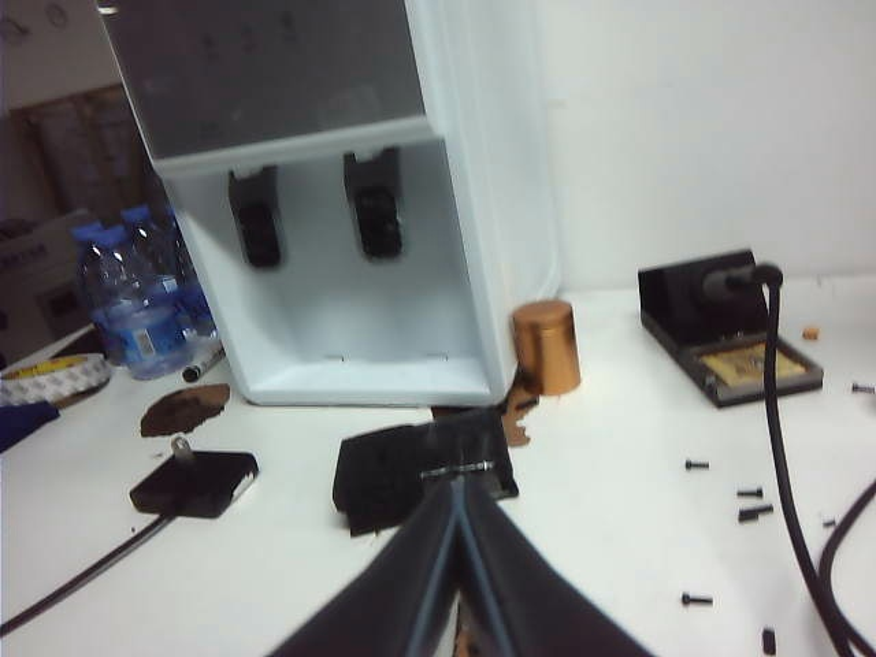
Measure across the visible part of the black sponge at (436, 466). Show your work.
True span ~ 10.6 cm
Edge pixels: (333, 491), (506, 450)
Span in pixels = sqrt((506 - 333)**2 + (491 - 450)**2) = 178 px
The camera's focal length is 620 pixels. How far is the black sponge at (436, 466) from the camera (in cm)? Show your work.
Distance from the camera = focal length * true span / span in pixels = 620 * 10.6 / 178 = 36.9 cm
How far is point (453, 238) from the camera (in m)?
0.454
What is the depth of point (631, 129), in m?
0.575
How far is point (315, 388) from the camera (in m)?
0.524
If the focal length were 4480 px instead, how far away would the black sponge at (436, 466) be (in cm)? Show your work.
Distance from the camera = focal length * true span / span in pixels = 4480 * 10.6 / 178 = 266.8 cm
